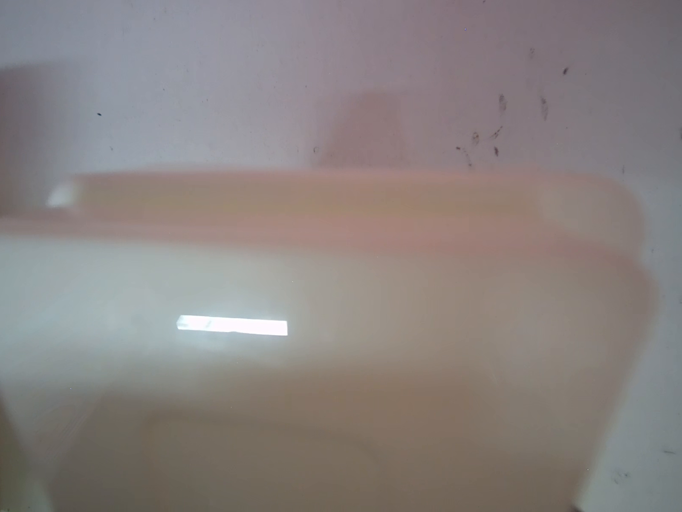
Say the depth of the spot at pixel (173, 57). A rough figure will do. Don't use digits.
twenty centimetres

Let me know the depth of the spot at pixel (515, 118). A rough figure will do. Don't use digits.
nineteen centimetres

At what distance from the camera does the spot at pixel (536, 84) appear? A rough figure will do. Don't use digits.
nineteen centimetres

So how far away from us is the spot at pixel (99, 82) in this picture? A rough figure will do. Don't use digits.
twenty-one centimetres

